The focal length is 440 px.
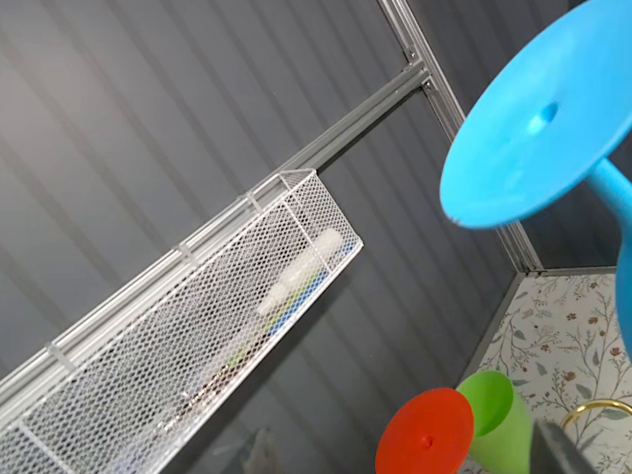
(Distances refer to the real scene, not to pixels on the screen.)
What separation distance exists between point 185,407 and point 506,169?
415mm

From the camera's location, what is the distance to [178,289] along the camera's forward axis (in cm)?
44.2

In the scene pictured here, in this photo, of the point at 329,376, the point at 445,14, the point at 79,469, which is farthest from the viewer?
the point at 445,14

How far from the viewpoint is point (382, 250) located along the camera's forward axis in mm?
728

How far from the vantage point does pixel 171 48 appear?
576 millimetres

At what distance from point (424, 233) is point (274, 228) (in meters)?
0.376

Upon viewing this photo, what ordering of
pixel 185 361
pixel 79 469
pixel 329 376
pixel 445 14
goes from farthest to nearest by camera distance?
1. pixel 445 14
2. pixel 329 376
3. pixel 185 361
4. pixel 79 469

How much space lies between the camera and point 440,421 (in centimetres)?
30.5

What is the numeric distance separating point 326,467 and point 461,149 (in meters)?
0.606

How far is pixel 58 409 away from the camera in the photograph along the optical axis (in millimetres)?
388

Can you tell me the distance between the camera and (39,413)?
382mm

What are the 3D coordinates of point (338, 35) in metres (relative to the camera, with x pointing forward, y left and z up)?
(0.715, -0.041, 0.311)

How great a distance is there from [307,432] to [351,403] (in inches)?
2.97

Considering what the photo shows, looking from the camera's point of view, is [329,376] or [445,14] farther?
[445,14]

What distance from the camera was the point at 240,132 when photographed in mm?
614

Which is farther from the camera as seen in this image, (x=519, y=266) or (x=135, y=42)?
(x=519, y=266)

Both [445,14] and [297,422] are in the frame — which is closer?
[297,422]

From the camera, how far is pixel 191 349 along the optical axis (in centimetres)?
45.9

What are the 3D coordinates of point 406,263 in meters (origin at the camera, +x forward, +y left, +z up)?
(0.754, -0.161, -0.041)

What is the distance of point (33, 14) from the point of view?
507 millimetres

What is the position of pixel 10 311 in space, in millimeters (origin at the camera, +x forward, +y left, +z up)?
(488, 277, -61)

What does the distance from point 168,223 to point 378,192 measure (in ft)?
1.075

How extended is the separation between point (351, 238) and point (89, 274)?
0.275m
